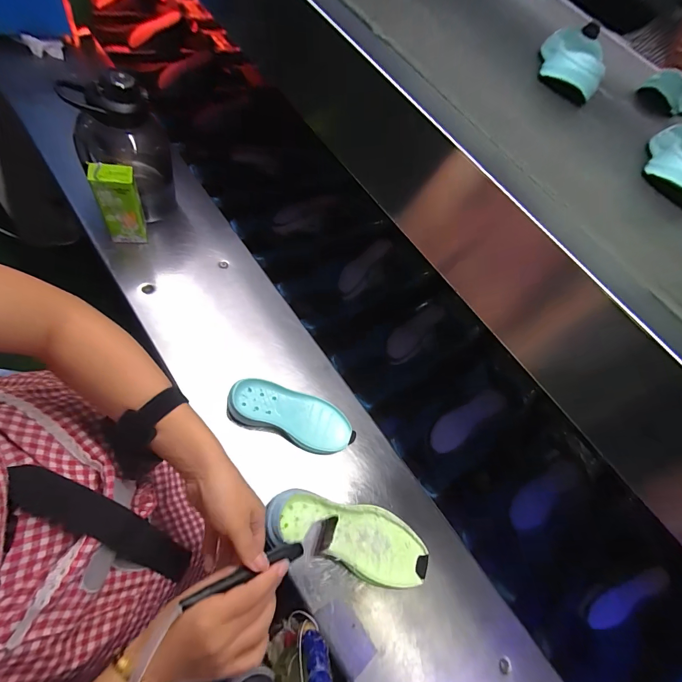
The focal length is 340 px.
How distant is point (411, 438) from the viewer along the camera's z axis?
661 mm

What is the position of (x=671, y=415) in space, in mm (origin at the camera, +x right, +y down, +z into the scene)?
(558, 126, 573)

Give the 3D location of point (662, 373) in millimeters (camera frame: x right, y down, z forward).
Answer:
(520, 53, 547)

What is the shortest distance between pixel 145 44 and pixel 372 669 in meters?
1.656

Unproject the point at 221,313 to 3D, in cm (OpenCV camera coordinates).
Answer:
(-21.3, -4.8, 60.5)

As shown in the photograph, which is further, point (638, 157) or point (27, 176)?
point (27, 176)

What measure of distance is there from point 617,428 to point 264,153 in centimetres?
99.3

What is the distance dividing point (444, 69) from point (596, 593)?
2.905ft

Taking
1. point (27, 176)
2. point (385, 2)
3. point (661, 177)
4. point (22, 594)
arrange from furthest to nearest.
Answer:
point (27, 176), point (385, 2), point (661, 177), point (22, 594)

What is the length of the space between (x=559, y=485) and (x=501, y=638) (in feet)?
0.950

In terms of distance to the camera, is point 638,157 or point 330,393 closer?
point 638,157

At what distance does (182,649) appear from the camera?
27.6 cm

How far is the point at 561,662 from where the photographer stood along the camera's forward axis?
54.8 cm

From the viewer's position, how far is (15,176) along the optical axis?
1.040m

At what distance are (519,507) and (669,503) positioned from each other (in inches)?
10.32

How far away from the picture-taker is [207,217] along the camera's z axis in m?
0.709

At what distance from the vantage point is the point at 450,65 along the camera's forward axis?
0.469m

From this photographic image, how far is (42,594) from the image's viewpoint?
28.5cm

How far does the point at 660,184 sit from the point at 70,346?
608mm

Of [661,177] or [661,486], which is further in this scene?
[661,486]

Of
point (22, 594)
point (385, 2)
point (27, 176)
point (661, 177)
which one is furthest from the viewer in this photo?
point (27, 176)

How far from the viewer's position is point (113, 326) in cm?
32.6

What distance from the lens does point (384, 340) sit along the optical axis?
720mm
